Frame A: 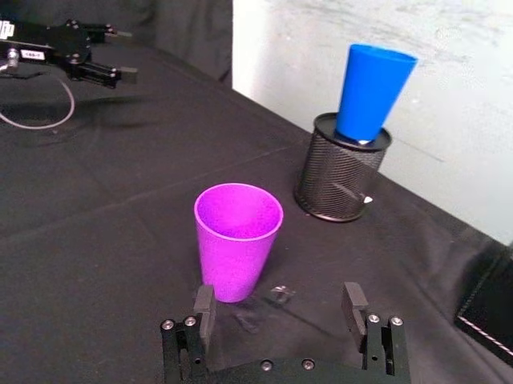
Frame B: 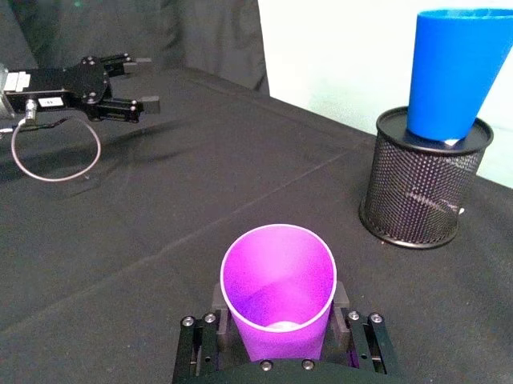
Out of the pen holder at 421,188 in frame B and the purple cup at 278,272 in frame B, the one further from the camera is the pen holder.
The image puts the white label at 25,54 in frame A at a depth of 14 inches.
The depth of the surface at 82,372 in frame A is 8 inches.
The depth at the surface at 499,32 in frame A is 21 inches.
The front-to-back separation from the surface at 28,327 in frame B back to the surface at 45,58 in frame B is 17 inches.
